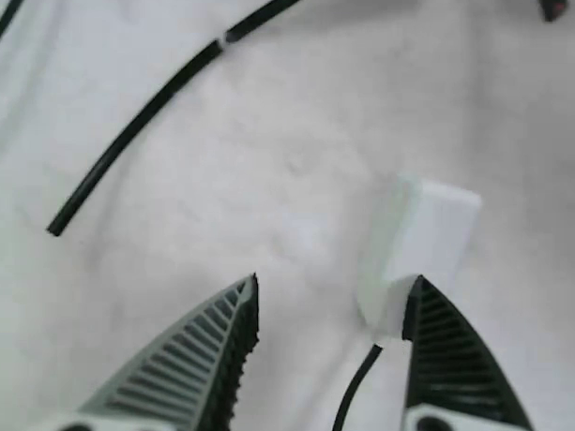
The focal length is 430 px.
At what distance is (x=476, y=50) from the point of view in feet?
0.409

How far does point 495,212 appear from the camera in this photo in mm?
135

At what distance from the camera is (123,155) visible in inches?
5.64

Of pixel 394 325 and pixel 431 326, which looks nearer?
pixel 431 326

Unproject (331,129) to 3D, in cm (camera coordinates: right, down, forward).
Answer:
(1.4, -2.7, 13.4)

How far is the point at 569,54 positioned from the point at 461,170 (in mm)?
43

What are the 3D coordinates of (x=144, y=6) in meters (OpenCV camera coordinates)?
(-0.044, -0.065, 0.131)

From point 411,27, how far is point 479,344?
0.288 ft

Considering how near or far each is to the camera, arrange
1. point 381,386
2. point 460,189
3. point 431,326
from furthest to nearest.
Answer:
point 381,386 → point 460,189 → point 431,326

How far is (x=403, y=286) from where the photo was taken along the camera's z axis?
0.446 ft

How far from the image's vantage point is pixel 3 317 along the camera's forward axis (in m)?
0.165

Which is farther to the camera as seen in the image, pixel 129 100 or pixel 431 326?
pixel 129 100

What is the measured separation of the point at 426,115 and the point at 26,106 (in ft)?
0.434

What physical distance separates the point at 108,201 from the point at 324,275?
3.13 inches

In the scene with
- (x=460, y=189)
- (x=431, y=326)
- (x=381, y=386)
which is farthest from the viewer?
(x=381, y=386)

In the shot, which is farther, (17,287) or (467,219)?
(17,287)

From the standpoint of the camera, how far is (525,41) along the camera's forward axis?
0.123 metres

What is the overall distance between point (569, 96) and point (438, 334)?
0.079 metres

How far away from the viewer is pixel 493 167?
132 mm

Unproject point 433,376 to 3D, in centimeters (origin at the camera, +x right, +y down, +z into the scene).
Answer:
(3.1, 3.4, 9.4)

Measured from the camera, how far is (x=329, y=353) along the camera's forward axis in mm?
152

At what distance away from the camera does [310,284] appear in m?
0.147
